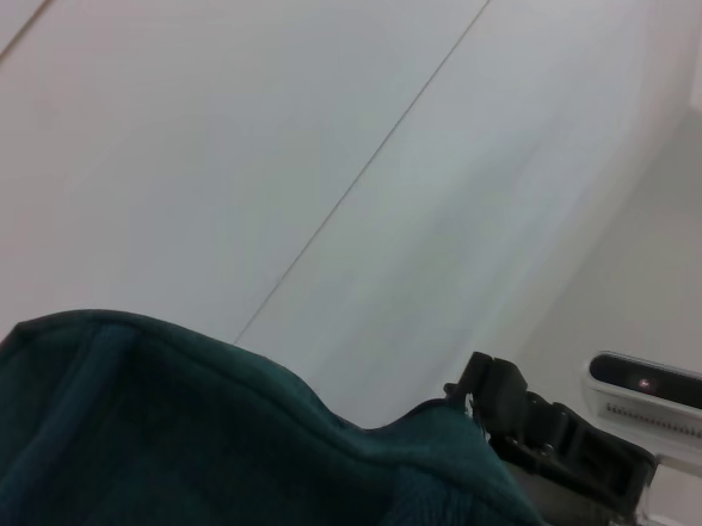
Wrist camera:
Does the spot at (68,222) sit beyond the 80 cm mark from the camera? Reply YES or NO. -> NO
Does the spot at (517,191) sit beyond the 200 cm mark from the camera? Reply YES or NO. -> NO
Does the spot at (659,181) sit beyond the 360 cm mark from the camera? Reply YES or NO. -> NO
Does the spot at (303,273) sit beyond the 30 cm mark from the camera? Reply YES or NO. -> YES
